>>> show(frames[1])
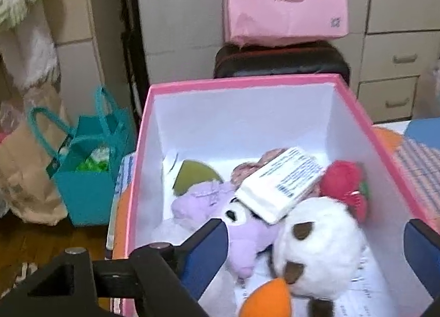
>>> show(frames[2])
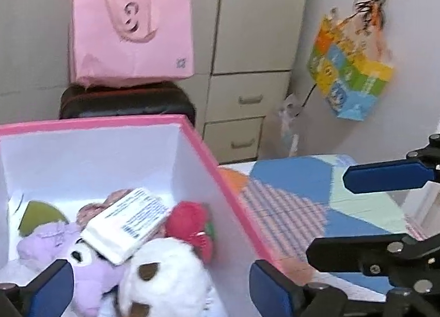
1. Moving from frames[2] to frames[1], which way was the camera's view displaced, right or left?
left
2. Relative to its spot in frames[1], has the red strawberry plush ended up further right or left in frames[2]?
left
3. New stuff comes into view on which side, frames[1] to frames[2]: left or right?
right
